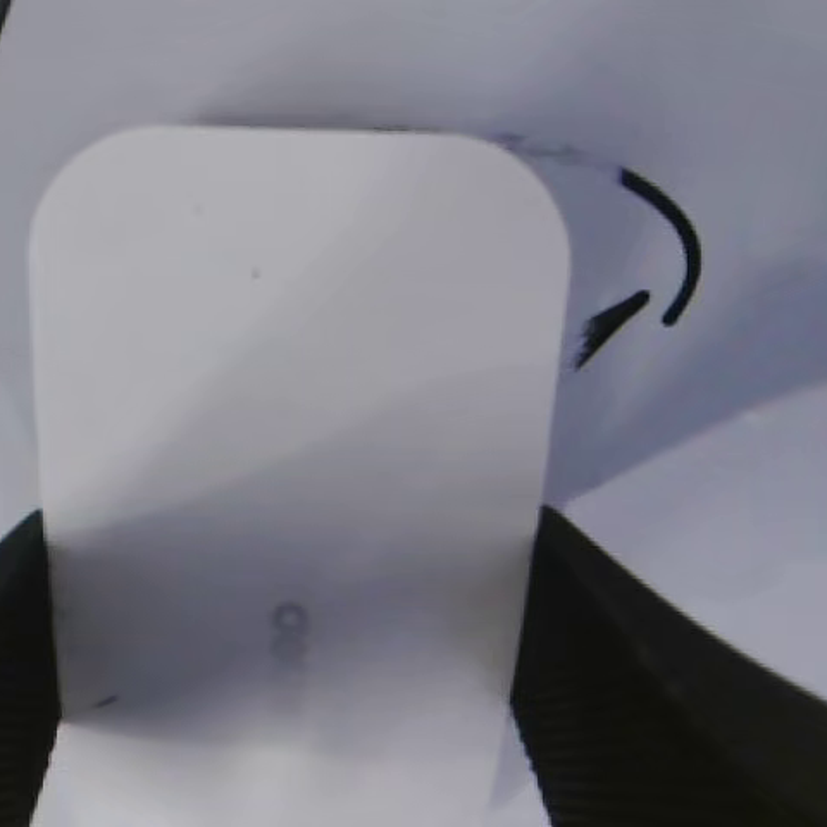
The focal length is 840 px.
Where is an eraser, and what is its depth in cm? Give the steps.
Location: (292, 347)
Endpoints: (40, 476), (543, 476)
Apparent size = 543 − 40 = 503 px
Physical size ≈ 6.2 cm
Depth = focal length × physical size ÷ apparent size = 840 × 6.2 ÷ 503 = 10.4 cm
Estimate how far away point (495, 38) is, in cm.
12.7
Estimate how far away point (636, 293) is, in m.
0.142
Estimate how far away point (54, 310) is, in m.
0.099
